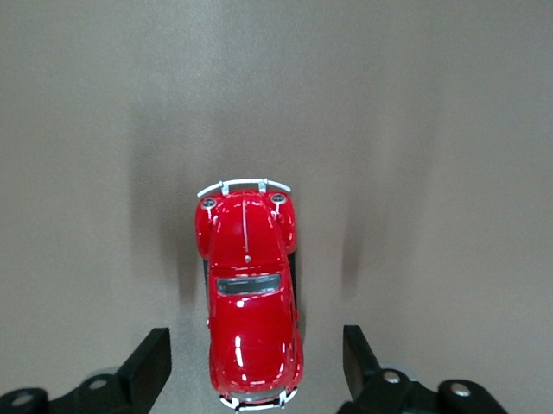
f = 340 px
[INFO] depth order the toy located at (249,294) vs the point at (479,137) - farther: point at (479,137)
